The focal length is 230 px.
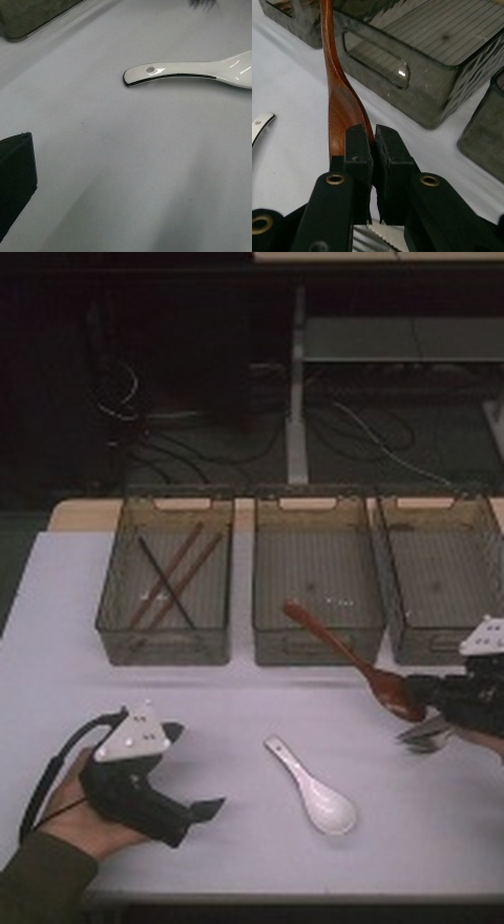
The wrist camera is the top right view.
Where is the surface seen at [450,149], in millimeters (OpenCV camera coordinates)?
(62, 21, 211)

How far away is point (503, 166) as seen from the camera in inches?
7.10

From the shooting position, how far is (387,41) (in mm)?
183

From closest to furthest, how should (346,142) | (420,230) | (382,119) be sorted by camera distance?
(420,230) → (346,142) → (382,119)

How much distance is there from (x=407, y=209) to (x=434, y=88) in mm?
124

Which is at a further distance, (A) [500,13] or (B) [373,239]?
(A) [500,13]

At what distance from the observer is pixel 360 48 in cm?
24.4

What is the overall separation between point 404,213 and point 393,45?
0.454 feet

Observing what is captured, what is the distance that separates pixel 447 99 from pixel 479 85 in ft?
0.235

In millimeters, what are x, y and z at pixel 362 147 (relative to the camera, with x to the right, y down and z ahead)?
(-6, 8, 83)

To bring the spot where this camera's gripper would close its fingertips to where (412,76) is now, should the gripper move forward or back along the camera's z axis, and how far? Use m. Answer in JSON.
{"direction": "forward", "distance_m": 0.076}

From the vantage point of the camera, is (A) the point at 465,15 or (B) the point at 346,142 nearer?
(B) the point at 346,142

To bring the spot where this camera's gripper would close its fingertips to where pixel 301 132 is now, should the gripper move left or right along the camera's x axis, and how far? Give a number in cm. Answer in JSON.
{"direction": "left", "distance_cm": 6.9}

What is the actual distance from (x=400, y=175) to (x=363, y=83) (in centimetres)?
18.8

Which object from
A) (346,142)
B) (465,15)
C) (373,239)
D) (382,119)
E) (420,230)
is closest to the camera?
(420,230)

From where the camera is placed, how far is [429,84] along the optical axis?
0.182 m

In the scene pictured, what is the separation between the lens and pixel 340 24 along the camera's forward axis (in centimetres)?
21.2

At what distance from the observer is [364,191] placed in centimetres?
7.5

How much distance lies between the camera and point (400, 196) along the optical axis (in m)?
0.077

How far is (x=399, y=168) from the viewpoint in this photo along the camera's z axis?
0.246 feet

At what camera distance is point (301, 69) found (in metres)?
0.273

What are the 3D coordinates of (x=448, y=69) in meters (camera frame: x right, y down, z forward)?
(0.047, -0.038, 0.162)

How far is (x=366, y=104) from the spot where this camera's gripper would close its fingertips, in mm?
131

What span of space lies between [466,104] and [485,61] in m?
0.052

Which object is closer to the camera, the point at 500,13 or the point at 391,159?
the point at 391,159

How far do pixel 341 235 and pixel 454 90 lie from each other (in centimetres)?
16.0

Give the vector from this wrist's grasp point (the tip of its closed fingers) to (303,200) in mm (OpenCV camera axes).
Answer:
(-54, 55, 70)
